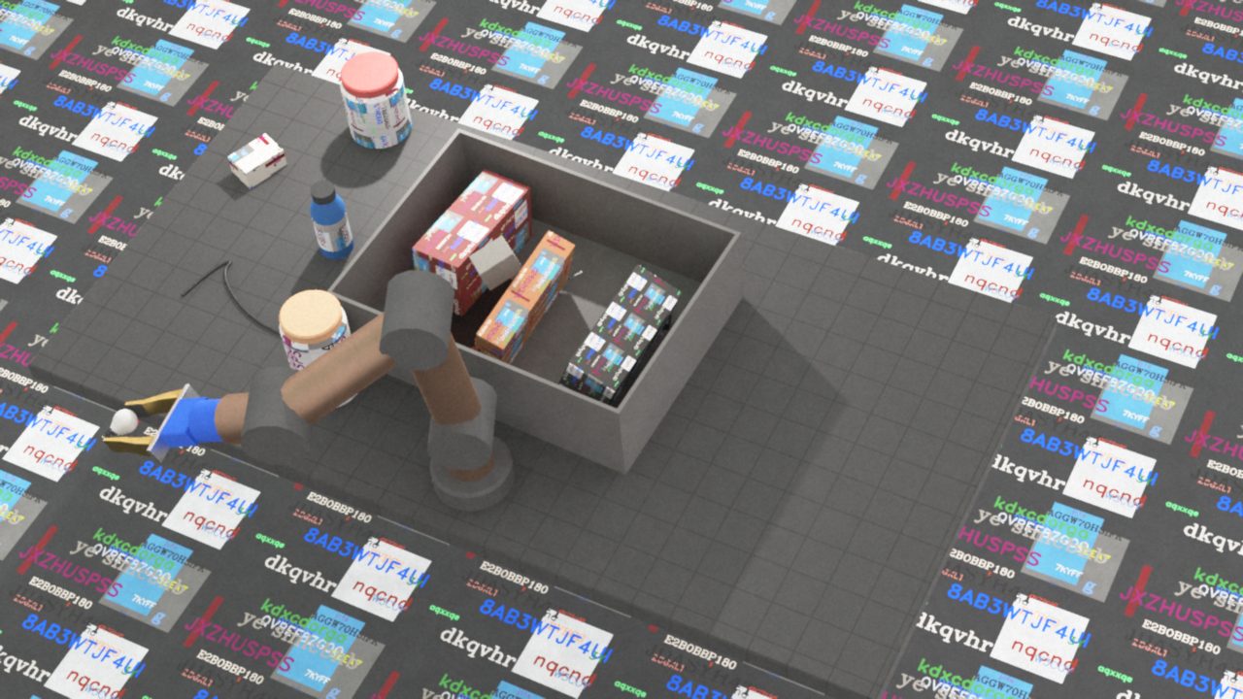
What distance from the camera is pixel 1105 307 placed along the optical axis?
3.488 meters

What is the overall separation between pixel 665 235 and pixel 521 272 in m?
0.192

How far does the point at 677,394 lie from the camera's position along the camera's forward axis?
8.375 ft

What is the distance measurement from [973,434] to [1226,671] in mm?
817

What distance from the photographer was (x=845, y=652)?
232.4 cm

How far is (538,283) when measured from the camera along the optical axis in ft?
8.366

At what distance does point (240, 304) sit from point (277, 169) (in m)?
0.231

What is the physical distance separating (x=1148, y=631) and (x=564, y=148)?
134.4cm

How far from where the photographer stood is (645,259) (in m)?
2.683

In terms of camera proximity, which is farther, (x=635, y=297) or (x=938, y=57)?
(x=938, y=57)

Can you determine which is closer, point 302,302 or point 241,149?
point 302,302

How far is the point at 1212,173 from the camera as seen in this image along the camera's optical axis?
11.986ft

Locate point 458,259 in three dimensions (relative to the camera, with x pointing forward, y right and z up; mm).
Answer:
(2575, -196, 108)

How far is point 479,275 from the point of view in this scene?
2.626 m

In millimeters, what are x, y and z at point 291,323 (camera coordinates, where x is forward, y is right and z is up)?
(2480, -383, 30)

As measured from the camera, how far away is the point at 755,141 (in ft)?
12.368

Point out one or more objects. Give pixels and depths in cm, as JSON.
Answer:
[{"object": "jar", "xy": [375, 100], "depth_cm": 276.8}, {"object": "box", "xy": [257, 160], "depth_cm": 279.9}]

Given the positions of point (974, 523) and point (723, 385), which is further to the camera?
point (974, 523)
